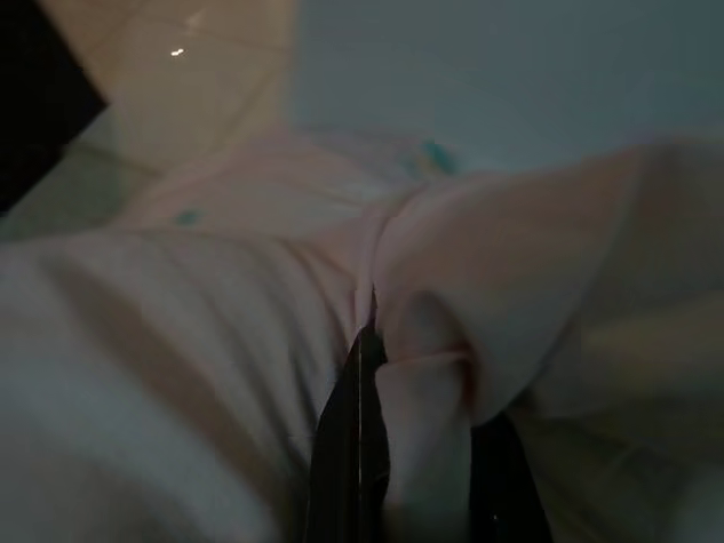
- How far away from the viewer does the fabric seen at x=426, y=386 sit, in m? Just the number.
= 0.067
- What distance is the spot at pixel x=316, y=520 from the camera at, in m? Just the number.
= 0.063
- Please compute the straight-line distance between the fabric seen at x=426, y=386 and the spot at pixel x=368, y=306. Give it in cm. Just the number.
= 3.2
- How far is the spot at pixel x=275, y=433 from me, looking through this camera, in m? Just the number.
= 0.082
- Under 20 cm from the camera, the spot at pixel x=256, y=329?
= Yes.
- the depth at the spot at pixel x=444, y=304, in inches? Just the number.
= 2.7
